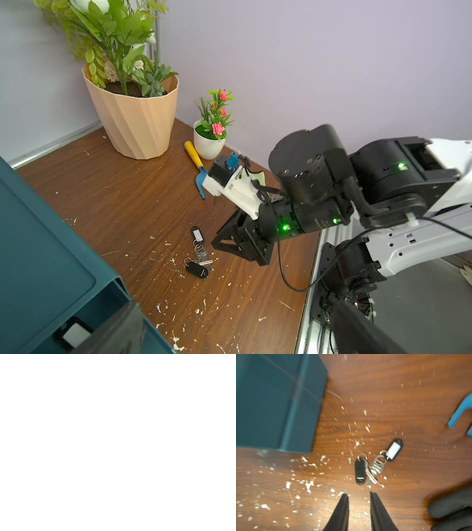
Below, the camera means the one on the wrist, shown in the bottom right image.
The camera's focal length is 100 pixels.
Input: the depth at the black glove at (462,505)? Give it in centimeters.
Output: 15.1 cm.
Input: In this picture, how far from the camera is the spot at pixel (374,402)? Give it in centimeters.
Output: 24.1 cm.
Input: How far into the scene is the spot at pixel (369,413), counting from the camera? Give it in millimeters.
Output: 237 mm.
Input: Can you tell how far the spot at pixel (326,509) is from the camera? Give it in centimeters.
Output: 21.0 cm.
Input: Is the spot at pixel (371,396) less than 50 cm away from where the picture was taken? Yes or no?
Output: Yes.
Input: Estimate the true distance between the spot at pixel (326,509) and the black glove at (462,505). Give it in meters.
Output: 0.238 m.
